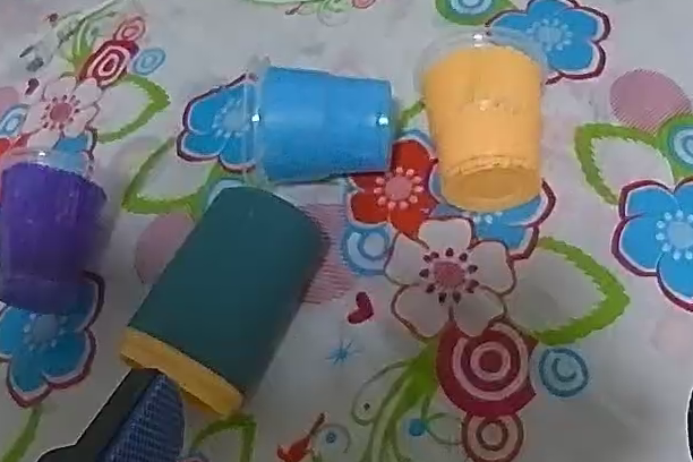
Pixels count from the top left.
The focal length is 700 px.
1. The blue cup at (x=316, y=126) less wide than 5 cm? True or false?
false
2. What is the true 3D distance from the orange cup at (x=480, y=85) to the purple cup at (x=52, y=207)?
Roughly 24.6 cm in a straight line.
